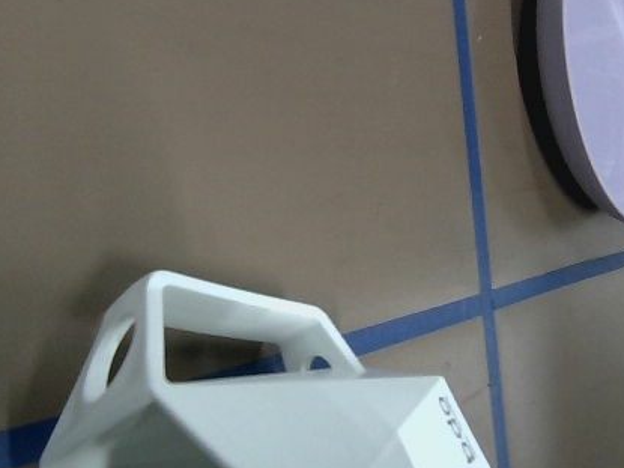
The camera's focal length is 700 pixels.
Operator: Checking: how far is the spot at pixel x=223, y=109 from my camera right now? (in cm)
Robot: Roughly 22.4 cm from the viewpoint.
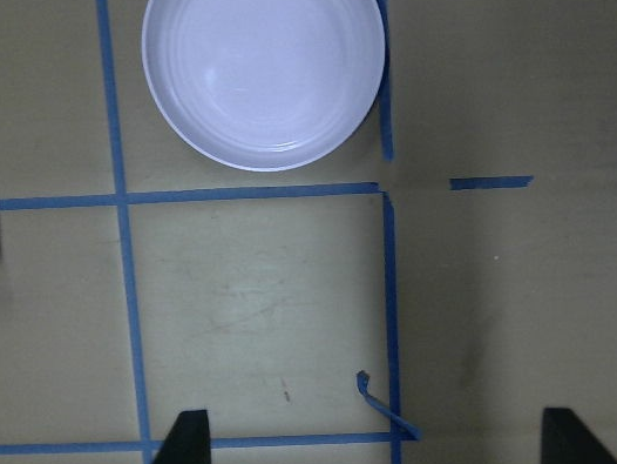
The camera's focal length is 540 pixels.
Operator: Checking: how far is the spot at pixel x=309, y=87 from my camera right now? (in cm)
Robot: Roughly 47.1 cm from the viewpoint.
